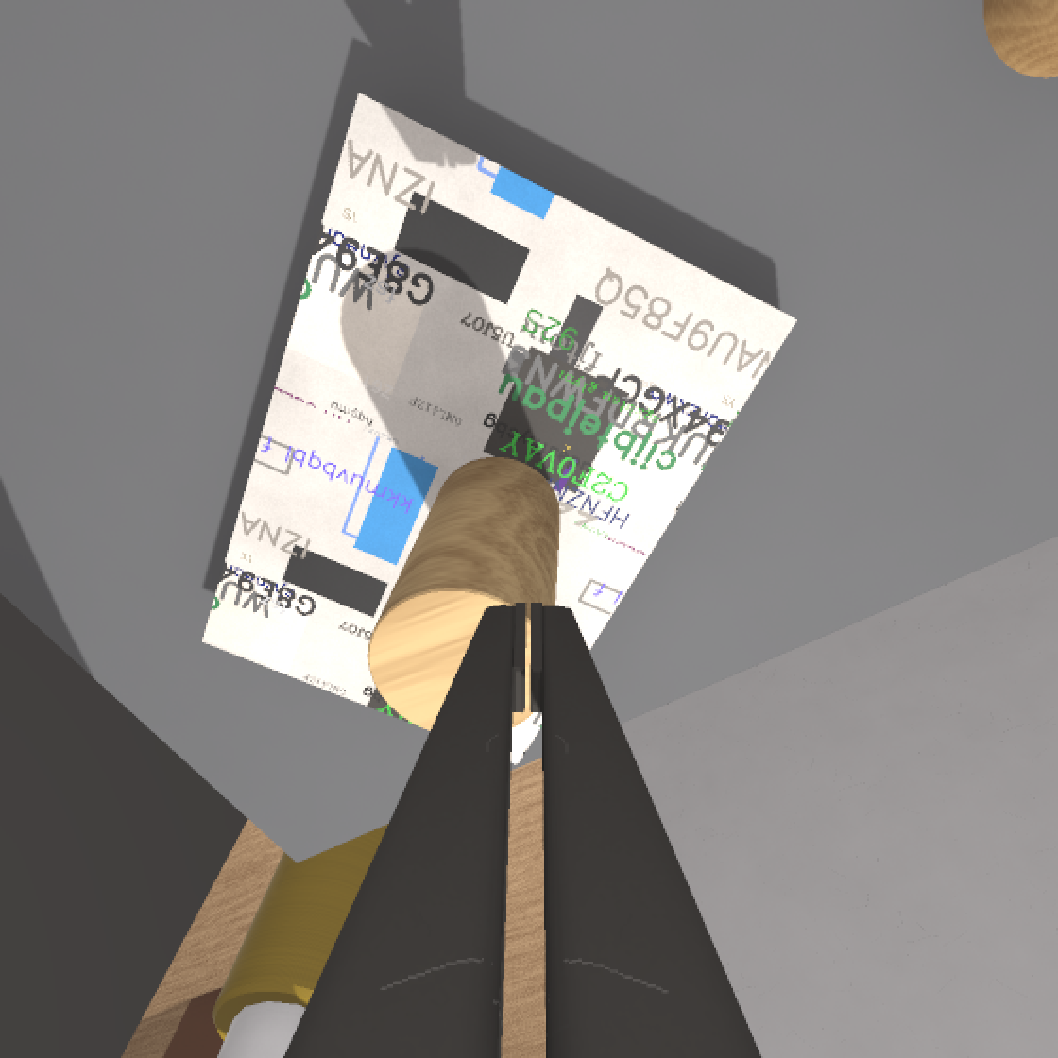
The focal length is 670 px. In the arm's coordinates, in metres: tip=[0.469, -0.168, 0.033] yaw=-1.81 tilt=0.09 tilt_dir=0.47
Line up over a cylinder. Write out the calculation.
Cylinder: pixel (463, 575)
Where the gripper would land: (550, 437)
Gap right in the picture ~ -0.016 m
Gap up in the picture ~ -0.007 m
Picture right, in the arm's axes = (cos(yaw), sin(yaw)) = (cos(-1.81), sin(-1.81)) = (-0.237, -0.972)
Picture up, in the arm's axes = (-sin(yaw), cos(yaw)) = (0.972, -0.237)
Move = gap right * picture right + gap up * picture up = -0.016 * (-0.237, -0.972) + (-0.007) * (0.972, -0.237) = (-0.003, 0.017) m
Goal = tip + move = (0.469, -0.168) + (-0.003, 0.017) = (0.466, -0.151) m
Length of the move = sqrt((-0.003)**2 + 0.017**2) = 0.017 m
Lined up already (within 0.02 m)? 0.017 < 0.02, so yes
